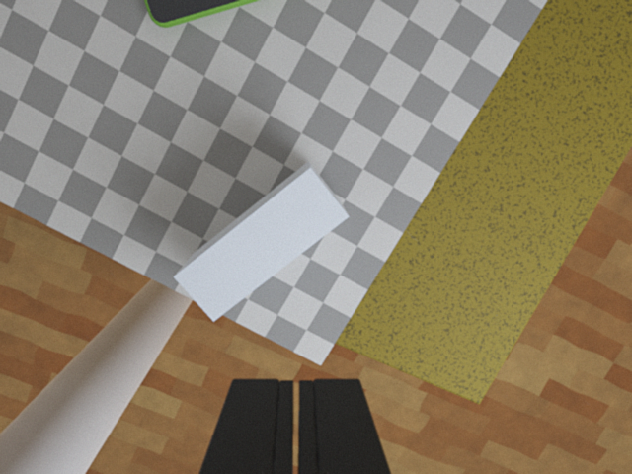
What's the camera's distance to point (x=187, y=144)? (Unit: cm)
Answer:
Depth: 36.3cm.
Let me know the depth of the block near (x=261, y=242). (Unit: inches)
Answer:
Maybe 12.5in.
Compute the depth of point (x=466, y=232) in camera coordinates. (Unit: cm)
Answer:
Depth: 38.7cm.
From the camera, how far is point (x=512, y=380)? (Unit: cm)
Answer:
The camera is 134.0cm from point (x=512, y=380).
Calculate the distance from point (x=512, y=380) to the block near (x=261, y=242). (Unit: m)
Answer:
It comes to 1.235m.
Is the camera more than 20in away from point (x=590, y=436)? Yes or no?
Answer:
yes
